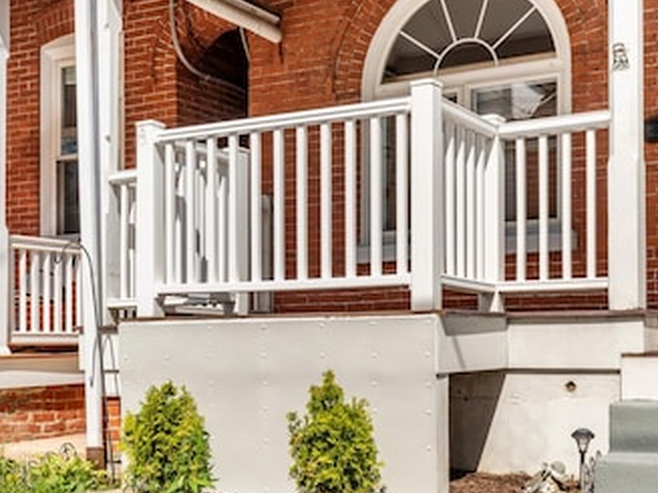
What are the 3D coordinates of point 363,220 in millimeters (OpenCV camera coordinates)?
(240, -184, 7897)

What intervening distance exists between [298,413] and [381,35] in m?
3.65

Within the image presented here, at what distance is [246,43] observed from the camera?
8604 millimetres

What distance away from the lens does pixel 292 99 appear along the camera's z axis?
832cm

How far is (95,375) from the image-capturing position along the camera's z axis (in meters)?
6.76

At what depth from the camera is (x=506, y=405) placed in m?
5.45

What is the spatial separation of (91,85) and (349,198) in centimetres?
247

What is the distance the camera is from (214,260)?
5.69 m

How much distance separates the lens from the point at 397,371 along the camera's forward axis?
4939 millimetres

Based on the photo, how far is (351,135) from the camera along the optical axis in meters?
5.24

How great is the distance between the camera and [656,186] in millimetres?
6856

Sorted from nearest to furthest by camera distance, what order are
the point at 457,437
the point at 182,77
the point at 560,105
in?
the point at 457,437, the point at 560,105, the point at 182,77

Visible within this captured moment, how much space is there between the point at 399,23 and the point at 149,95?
7.20 feet

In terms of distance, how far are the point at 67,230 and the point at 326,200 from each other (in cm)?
472

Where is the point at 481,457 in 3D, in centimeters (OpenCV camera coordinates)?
(75, 103, 550)

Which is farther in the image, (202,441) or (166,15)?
(166,15)

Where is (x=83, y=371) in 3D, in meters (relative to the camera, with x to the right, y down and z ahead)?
(-1.62, 0.82, 7.43)

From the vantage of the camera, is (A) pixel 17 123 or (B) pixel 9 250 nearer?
(B) pixel 9 250

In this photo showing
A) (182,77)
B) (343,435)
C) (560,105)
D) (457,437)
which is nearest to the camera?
(343,435)

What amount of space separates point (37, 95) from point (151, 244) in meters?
4.21

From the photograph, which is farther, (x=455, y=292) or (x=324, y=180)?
(x=455, y=292)

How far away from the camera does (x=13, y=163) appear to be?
959 cm

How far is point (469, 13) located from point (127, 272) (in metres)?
3.02
